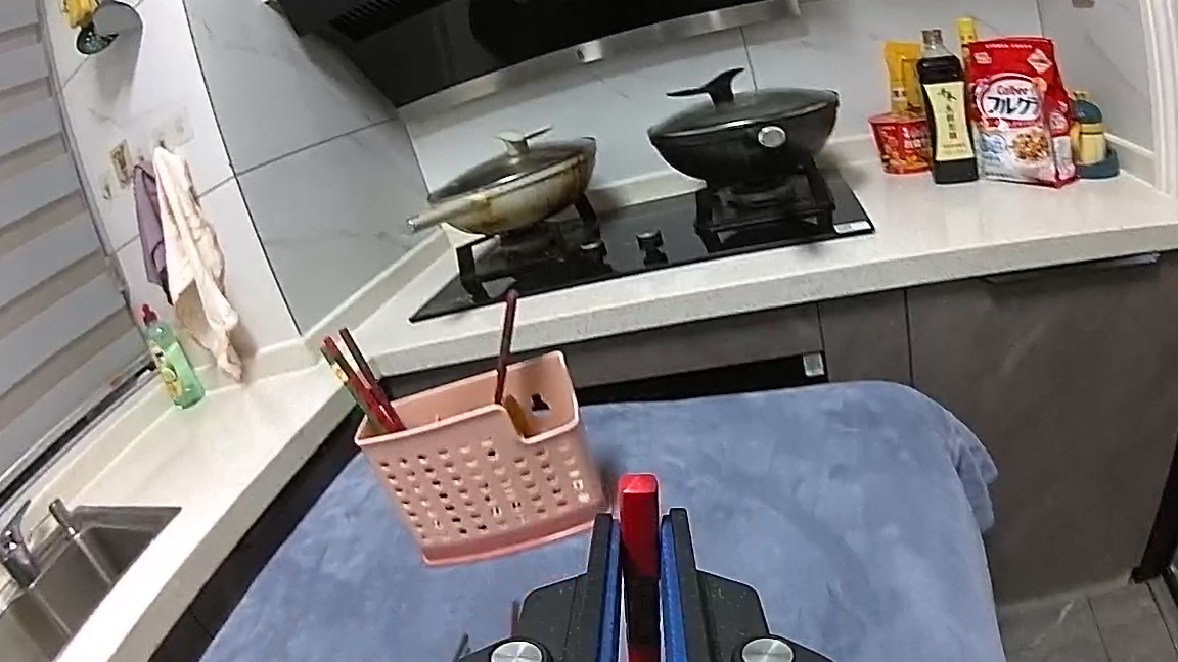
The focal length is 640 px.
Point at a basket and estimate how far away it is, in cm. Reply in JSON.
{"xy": [486, 478], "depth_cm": 51.1}
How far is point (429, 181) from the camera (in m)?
1.406
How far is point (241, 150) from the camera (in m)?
0.846
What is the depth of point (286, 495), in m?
0.725
